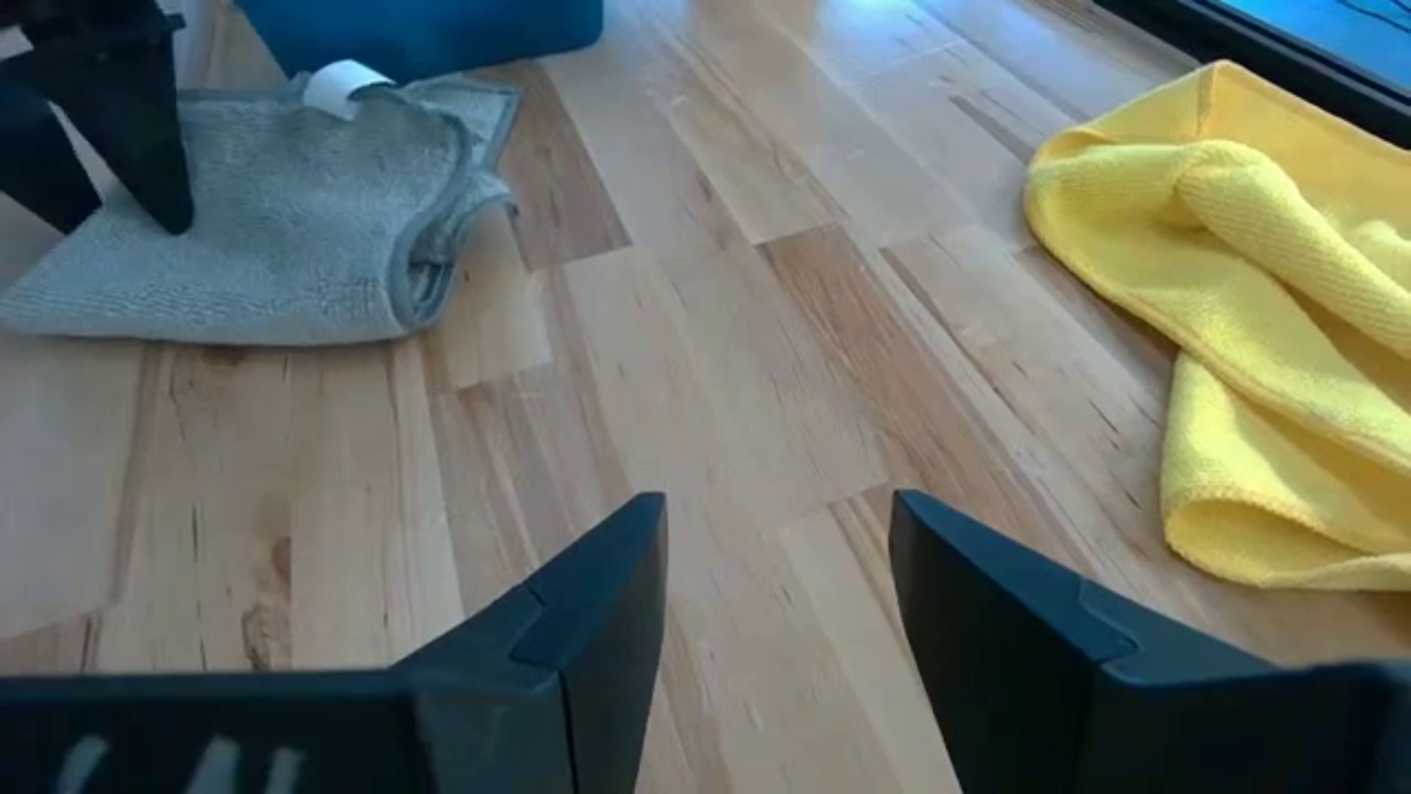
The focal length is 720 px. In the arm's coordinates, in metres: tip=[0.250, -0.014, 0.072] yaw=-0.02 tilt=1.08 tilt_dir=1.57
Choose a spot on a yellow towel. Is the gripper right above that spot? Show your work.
Yellow towel: pixel (1218, 201)
Where the gripper would land: (778, 709)
Gap right in the image ≈ 0.165 m
Gap up in the image ≈ 0.160 m
Image right, in the arm's axes = (cos(yaw), sin(yaw)) = (cos(-0.02), sin(-0.02)) = (1.000, -0.020)
Image up, in the arm's axes = (-sin(yaw), cos(yaw)) = (0.020, 1.000)
Move = gap right * image right + gap up * image up = 0.165 * (1.000, -0.020) + 0.160 * (0.020, 1.000) = (0.168, 0.157) m
Target = tip + move = (0.250, -0.014) + (0.168, 0.157) = (0.418, 0.143) m
Distance to move = sqrt(0.168^2 + 0.157^2) = 0.230 m
Lined up (within 0.02 m)? 0.230 >= 0.02, so no
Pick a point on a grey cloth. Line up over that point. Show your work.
Grey cloth: pixel (311, 263)
Where the gripper would land: (778, 709)
Gap right in the image ≈ -0.155 m
Gap up in the image ≈ 0.140 m
Image right, in the arm's axes = (cos(yaw), sin(yaw)) = (cos(-0.02), sin(-0.02)) = (1.000, -0.020)
Image up, in the arm's axes = (-sin(yaw), cos(yaw)) = (0.020, 1.000)
Move = gap right * image right + gap up * image up = -0.155 * (1.000, -0.020) + 0.140 * (0.020, 1.000) = (-0.152, 0.143) m
Target = tip + move = (0.250, -0.014) + (-0.152, 0.143) = (0.098, 0.129) m
Distance to move = sqrt((-0.152)^2 + 0.143^2) = 0.209 m
Lined up before the move (within 0.02 m)? 0.209 >= 0.02, so no
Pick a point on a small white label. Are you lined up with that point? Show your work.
Small white label: pixel (345, 76)
Where the gripper would land: (778, 709)
Gap right in the image ≈ -0.152 m
Gap up in the image ≈ 0.210 m
Image right, in the arm's axes = (cos(yaw), sin(yaw)) = (cos(-0.02), sin(-0.02)) = (1.000, -0.020)
Image up, in the arm's axes = (-sin(yaw), cos(yaw)) = (0.020, 1.000)
Move = gap right * image right + gap up * image up = -0.152 * (1.000, -0.020) + 0.210 * (0.020, 1.000) = (-0.148, 0.213) m
Target = tip + move = (0.250, -0.014) + (-0.148, 0.213) = (0.102, 0.199) m
Distance to move = sqrt((-0.148)^2 + 0.213^2) = 0.259 m
Lined up (within 0.02 m)? 0.259 >= 0.02, so no
